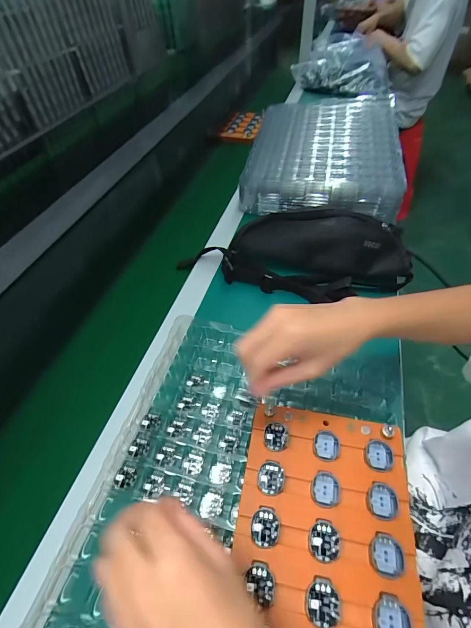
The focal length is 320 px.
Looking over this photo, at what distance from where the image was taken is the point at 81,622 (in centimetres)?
27.5

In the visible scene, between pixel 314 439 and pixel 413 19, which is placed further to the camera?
pixel 413 19

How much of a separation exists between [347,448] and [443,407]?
38.53 inches

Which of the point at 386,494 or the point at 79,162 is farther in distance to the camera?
the point at 79,162

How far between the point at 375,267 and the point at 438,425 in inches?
34.02

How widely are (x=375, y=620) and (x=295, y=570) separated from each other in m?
0.06

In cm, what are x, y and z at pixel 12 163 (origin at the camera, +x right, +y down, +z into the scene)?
(-65.6, -44.2, 95.3)

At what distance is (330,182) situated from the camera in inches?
23.92

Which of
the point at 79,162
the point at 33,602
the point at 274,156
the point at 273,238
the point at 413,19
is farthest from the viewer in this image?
the point at 413,19

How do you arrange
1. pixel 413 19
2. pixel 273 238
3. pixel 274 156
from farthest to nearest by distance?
1. pixel 413 19
2. pixel 274 156
3. pixel 273 238

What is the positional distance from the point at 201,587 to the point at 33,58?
4.291ft

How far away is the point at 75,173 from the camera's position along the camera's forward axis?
1205mm

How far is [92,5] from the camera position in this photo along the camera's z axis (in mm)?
1090

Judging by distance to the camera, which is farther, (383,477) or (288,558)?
(383,477)

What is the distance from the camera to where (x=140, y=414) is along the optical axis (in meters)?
0.38

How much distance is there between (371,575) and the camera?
26.0 centimetres

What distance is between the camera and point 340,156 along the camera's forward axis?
65.2cm

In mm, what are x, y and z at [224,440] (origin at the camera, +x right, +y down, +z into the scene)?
(-13, 143, 366)

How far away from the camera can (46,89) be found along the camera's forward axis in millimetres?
1001

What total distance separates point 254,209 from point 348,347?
0.45m

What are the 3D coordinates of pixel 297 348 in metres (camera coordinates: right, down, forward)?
(0.051, 0.028, 0.267)

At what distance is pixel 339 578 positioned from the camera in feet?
0.85

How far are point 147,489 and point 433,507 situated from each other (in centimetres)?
32.9
